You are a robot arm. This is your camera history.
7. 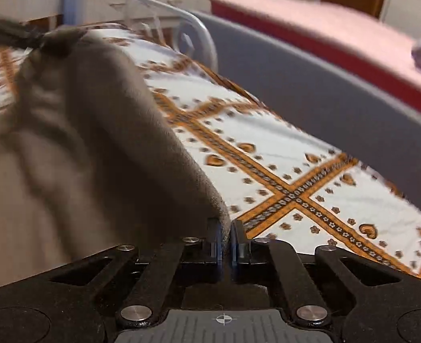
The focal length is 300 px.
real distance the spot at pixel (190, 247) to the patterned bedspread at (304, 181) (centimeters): 30
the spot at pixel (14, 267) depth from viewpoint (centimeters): 19
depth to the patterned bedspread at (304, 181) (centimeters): 36
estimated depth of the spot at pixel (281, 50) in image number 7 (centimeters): 97
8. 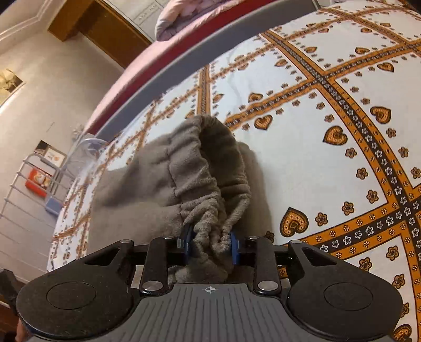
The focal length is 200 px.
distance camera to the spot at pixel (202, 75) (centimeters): 45
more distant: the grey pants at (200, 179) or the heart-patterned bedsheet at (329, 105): heart-patterned bedsheet
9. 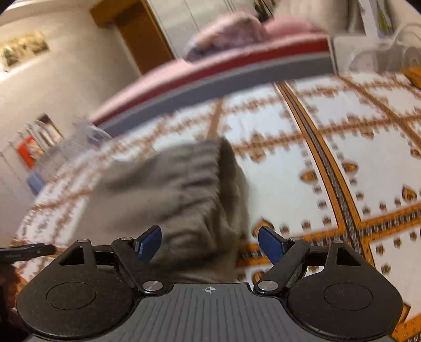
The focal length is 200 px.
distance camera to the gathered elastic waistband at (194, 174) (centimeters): 24
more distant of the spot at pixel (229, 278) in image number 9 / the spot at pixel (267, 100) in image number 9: spot at pixel (267, 100) in image number 9
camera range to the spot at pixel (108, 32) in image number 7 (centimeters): 71
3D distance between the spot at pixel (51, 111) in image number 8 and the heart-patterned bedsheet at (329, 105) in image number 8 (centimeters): 336
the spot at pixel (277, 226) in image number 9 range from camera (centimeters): 21
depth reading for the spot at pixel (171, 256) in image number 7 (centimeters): 9
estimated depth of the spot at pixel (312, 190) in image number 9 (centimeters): 22
